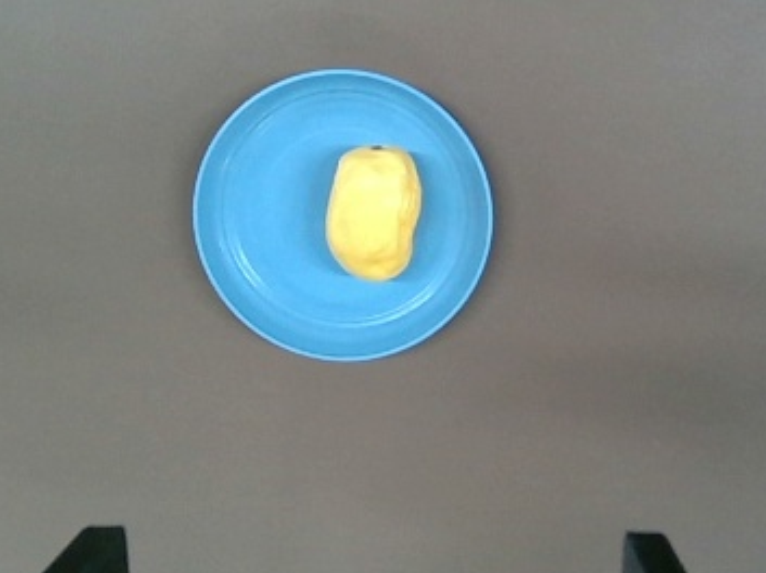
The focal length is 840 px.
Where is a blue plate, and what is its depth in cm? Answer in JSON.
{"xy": [267, 170], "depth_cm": 57.2}
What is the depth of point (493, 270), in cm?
59.9
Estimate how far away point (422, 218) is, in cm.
58.3
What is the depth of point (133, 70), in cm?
56.2
